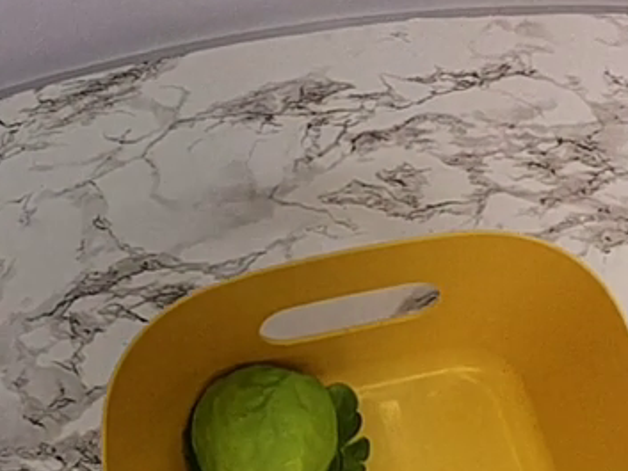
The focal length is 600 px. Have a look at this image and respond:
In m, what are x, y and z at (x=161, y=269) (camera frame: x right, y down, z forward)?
(-0.096, 0.020, 0.367)

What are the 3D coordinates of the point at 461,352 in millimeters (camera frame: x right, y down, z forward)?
(80, 62, 313)

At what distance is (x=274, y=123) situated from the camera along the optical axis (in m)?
0.418

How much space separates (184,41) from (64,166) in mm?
149

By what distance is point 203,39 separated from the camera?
479mm

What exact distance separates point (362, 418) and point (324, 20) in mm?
321

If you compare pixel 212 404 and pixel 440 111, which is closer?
pixel 212 404

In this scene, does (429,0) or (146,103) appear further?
(429,0)

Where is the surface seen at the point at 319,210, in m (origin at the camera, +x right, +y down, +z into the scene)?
(0.003, -0.016, 0.381)

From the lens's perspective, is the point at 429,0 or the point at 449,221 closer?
the point at 449,221

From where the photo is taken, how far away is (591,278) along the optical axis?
0.223 m

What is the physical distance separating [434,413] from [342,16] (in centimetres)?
32.3

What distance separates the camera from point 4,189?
40.9cm

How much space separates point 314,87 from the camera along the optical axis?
43.2 centimetres

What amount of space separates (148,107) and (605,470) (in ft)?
1.250

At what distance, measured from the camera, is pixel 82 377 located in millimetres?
335

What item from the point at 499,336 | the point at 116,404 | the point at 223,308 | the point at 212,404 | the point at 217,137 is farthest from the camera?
the point at 217,137

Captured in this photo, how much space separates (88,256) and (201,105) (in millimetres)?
139

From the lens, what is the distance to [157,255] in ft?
1.223

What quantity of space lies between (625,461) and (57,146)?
417 millimetres

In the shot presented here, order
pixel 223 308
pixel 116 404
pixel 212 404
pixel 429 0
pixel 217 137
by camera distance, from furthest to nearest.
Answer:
pixel 429 0, pixel 217 137, pixel 212 404, pixel 223 308, pixel 116 404

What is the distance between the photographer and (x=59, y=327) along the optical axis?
0.352m

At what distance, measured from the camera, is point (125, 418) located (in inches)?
8.51
